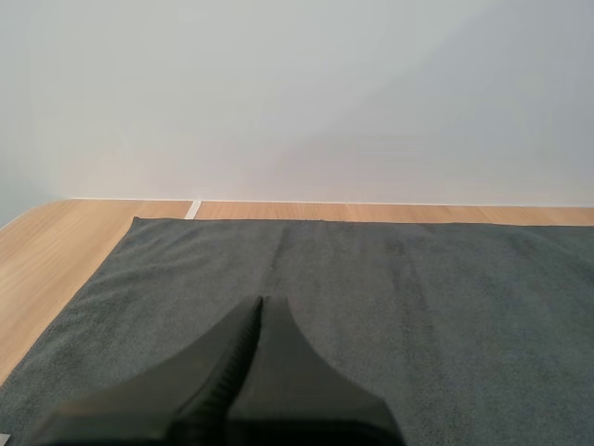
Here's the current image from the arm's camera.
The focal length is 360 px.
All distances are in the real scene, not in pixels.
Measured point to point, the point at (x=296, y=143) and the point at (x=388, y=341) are 26.8 centimetres apart.
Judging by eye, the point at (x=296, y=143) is 45.4 centimetres from the camera.
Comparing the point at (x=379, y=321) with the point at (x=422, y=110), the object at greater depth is the point at (x=422, y=110).
